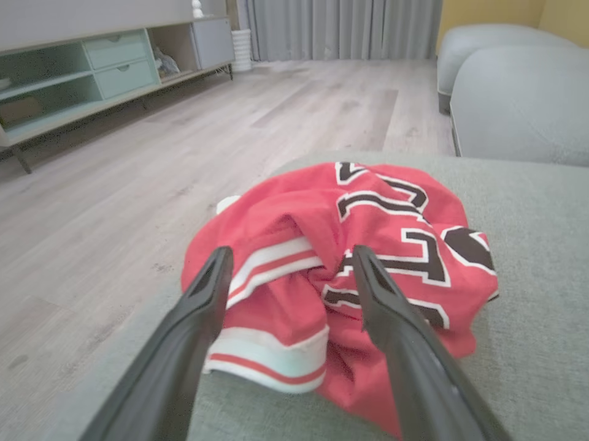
Q1. Taking the point at (189, 373) as the closer one, how much farther is the point at (259, 258)?
A1. Looks like 0.06 m.

Q2. Checking: how far is the point at (377, 31) from my camera right now?
A2. Approximately 3.17 m.

Q3. need distance the point at (377, 31) to the point at (189, 373)
A3. That's roughly 3.80 m.

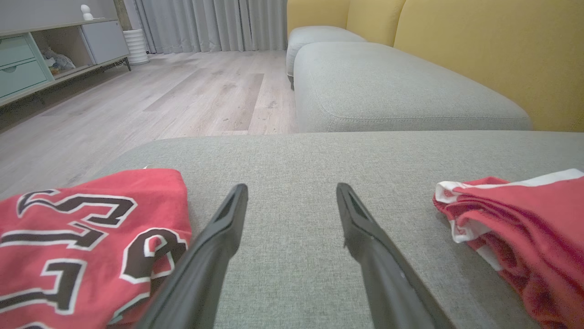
Q4. Taking the point at (379, 272) as the closer one, how much farther is the point at (232, 33)?
A4. Looks like 3.07 m.

Q5. Checking: how far is the point at (128, 268) from my camera right now?
A5. Approximately 0.13 m.

Q6. need distance the point at (379, 272) to the point at (153, 221)
A6. That's roughly 0.16 m.

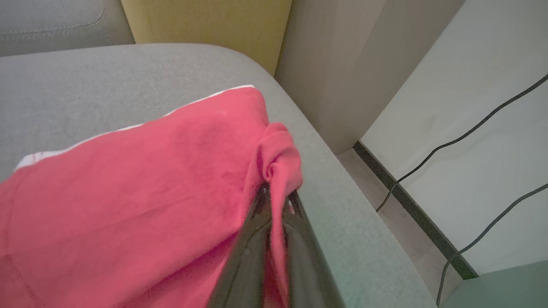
Q7. Taking the point at (501, 44) as the closer one, how much farther is the point at (442, 162)?
A7. Looks like 0.17 m.

Q8. Checking: how far is the point at (486, 106) from my camera right now?
A8. Approximately 0.43 m.

Q9. need distance the point at (501, 44) to the point at (385, 66)
A9. That's roughly 0.21 m.

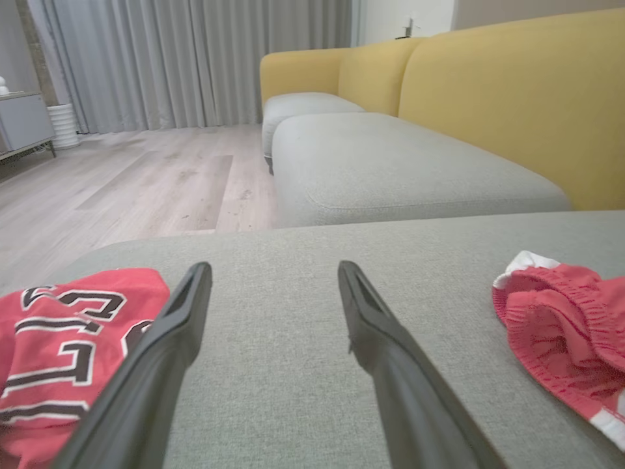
Q10. Taking the point at (388, 383) as the closer one, how much farther is the point at (103, 32)?
A10. Looks like 2.87 m.

Q11. Checking: how far is the point at (66, 292) from my camera right now?
A11. Approximately 0.20 m.

Q12. need distance the point at (469, 130) to the point at (388, 383)
A12. That's roughly 1.19 m.

